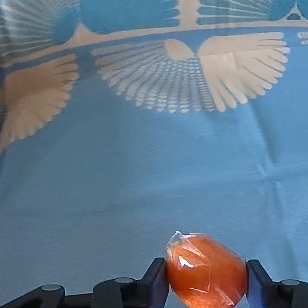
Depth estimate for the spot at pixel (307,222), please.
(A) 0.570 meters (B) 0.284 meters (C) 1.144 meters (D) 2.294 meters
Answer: (B) 0.284 meters
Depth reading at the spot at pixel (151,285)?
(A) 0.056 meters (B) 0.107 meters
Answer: (B) 0.107 meters
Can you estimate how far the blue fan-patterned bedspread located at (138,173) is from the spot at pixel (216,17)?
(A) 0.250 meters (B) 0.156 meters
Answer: (A) 0.250 meters
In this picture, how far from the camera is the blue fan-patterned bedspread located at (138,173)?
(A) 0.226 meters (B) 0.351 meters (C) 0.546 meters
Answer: (B) 0.351 meters
